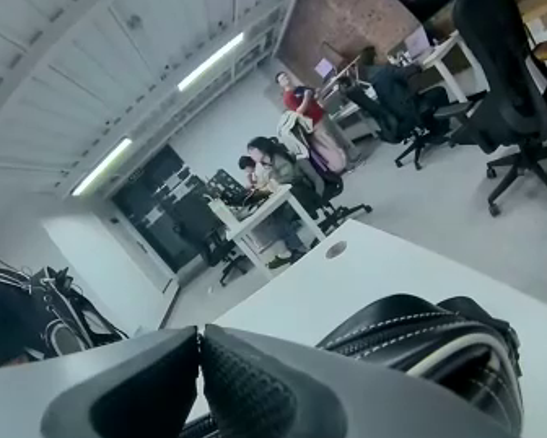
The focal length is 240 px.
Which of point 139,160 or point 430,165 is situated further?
point 139,160

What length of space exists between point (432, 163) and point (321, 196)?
1.075 m

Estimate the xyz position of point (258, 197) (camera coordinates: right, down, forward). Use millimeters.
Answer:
(-113, -158, 1839)

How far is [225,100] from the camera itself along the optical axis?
13.299 feet

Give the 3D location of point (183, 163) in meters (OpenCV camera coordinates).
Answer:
(-1.577, -0.994, 4.035)

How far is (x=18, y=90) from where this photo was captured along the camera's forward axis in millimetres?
986

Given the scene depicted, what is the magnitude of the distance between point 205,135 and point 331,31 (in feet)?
8.566

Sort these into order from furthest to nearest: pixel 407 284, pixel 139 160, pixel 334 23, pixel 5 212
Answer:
pixel 139 160 > pixel 334 23 > pixel 5 212 > pixel 407 284

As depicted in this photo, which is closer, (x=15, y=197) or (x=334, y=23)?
(x=15, y=197)

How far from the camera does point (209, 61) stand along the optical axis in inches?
107.01

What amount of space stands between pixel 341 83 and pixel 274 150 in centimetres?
102.3

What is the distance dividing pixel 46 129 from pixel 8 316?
2.362m

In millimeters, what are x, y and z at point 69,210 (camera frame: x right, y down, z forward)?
(-3012, -100, 2798)

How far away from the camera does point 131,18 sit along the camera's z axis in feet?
5.082

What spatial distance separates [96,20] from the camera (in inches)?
50.16

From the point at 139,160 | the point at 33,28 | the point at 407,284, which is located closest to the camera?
the point at 407,284

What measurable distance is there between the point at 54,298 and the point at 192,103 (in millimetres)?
4065

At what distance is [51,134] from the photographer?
1858 mm

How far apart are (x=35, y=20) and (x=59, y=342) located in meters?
2.013

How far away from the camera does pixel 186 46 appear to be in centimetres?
258.7

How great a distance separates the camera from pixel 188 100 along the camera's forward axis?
356.3cm

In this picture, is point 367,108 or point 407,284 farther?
point 367,108

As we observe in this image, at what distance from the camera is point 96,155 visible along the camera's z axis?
2.804 meters
